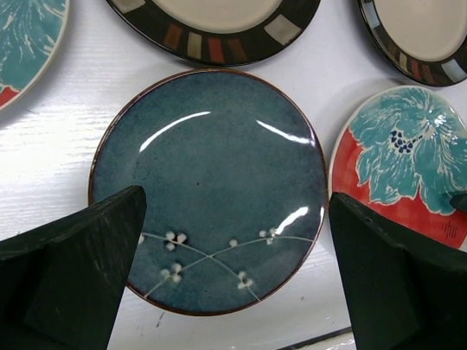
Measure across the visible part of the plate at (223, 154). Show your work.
True size ≈ 21.2 cm
Opposite edges: (161, 81), (263, 298)
Size in the image = √((263 − 161)² + (298 − 81)²) = 240 px
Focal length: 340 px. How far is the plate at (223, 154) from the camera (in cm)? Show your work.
Depth = focal length × true size ÷ size in the image = 340 × 21.2 ÷ 240 = 30.0 cm
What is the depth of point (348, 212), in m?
0.119
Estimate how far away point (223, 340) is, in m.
0.320
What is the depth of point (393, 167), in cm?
38.3
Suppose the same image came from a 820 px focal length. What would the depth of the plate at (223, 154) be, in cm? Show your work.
Depth = focal length × true size ÷ size in the image = 820 × 21.2 ÷ 240 = 72.4 cm
